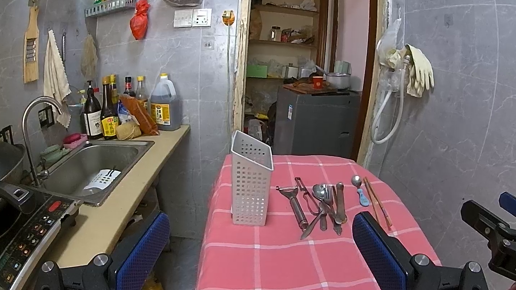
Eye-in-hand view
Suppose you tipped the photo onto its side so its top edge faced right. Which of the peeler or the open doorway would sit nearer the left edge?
The peeler.

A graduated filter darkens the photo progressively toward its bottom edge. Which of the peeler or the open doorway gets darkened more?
The peeler.

